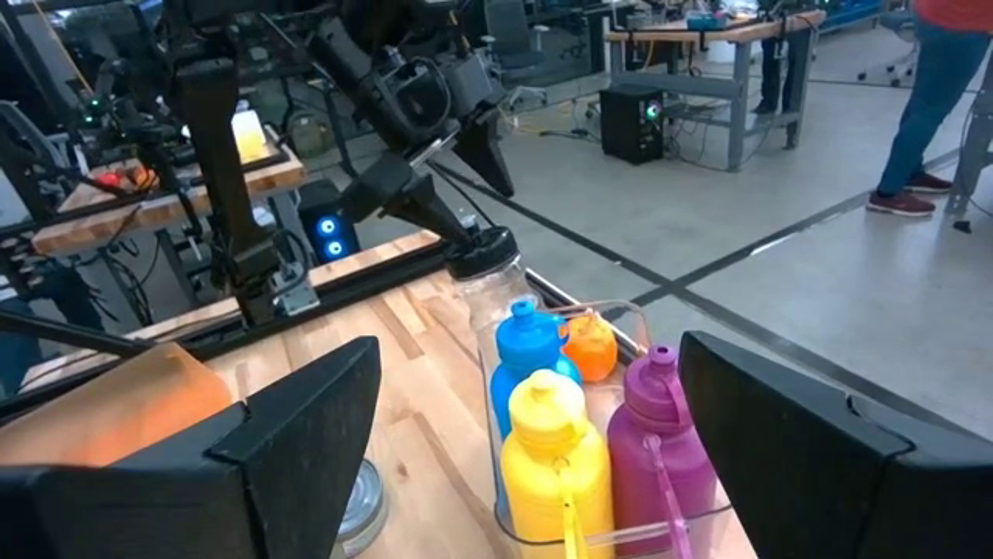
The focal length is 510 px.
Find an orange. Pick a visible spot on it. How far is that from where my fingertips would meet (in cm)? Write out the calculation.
Where the fingertips would meet: at (542, 366), depth ≈ 10.9 cm
Orange: at (588, 345), depth ≈ 57.0 cm
Ahead = object depth - fingertip depth = 57.0 - 10.9 = 46.1 cm
Right of the fingertips ≈ 9.6 cm
Down from the fingertips ≈ 5.5 cm
Distance = sqrt(ahead^2 + right^2 + down^2) = sqrt(46.1^2 + 9.6^2 + 5.5^2) = 47.4 cm
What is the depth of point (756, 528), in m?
0.083
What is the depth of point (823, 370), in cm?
174.3
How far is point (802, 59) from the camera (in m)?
3.002
